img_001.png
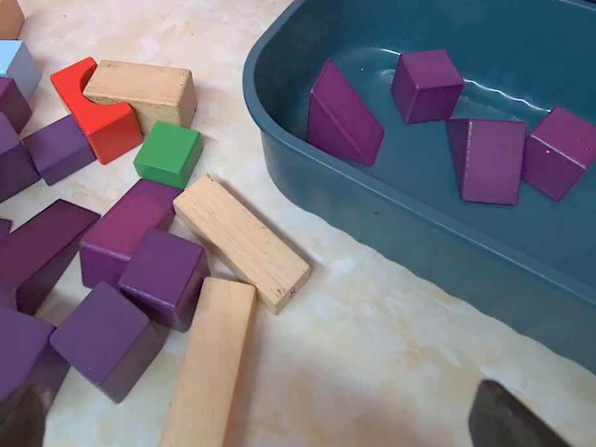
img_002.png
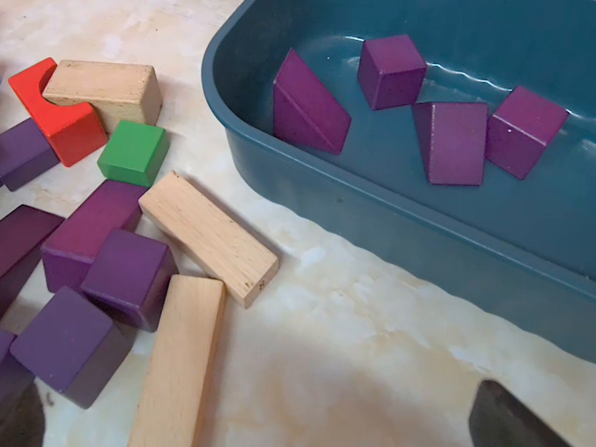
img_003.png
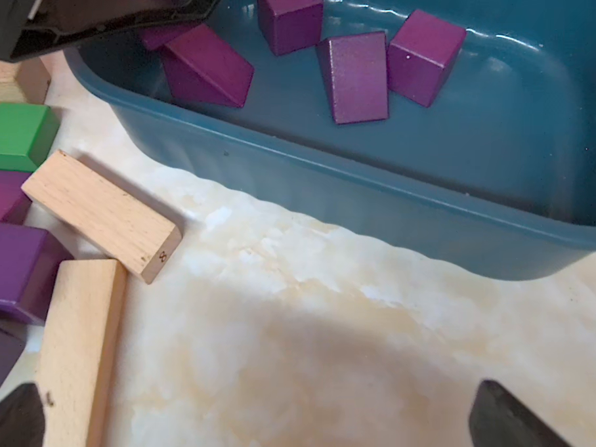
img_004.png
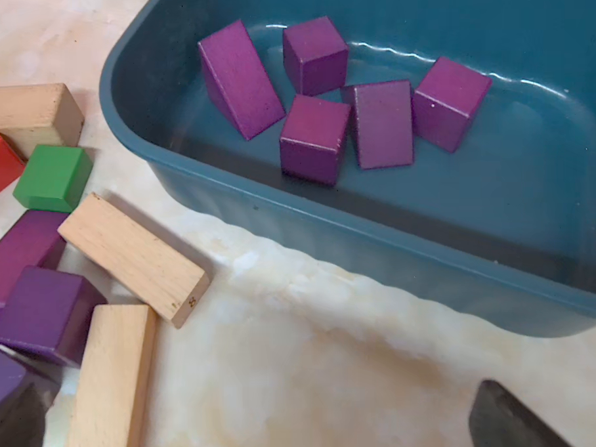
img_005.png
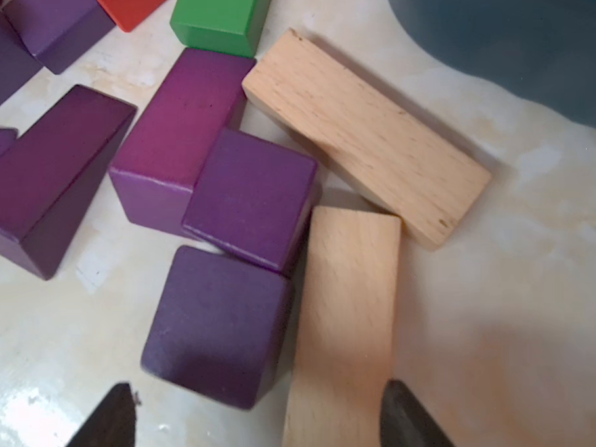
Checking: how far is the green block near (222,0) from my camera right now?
14 centimeters
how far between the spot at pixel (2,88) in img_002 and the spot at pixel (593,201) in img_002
36 centimeters
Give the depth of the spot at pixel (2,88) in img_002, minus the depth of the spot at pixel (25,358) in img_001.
10 centimeters
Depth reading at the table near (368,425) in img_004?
19 centimeters
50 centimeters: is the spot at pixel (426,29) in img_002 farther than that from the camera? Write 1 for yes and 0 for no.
0
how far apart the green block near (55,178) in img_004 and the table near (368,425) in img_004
18 centimeters
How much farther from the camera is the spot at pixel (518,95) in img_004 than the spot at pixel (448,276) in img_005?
12 centimeters
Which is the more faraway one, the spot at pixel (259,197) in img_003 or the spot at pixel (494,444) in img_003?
The spot at pixel (259,197) in img_003
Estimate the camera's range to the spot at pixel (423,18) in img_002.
27 centimeters
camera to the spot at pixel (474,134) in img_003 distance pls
23 centimeters
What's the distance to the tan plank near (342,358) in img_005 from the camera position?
12 centimeters
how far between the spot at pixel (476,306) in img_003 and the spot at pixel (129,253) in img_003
15 centimeters
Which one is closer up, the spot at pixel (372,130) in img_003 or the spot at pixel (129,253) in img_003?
The spot at pixel (129,253) in img_003
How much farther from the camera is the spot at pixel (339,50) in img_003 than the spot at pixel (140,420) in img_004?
3 centimeters
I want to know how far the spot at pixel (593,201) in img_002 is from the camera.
25 centimeters
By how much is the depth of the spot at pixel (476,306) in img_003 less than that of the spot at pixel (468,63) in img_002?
8 centimeters
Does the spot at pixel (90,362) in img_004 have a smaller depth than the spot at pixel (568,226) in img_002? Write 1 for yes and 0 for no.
1
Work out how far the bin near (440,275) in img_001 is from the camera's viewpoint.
21 centimeters
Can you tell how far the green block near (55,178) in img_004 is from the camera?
22 centimeters
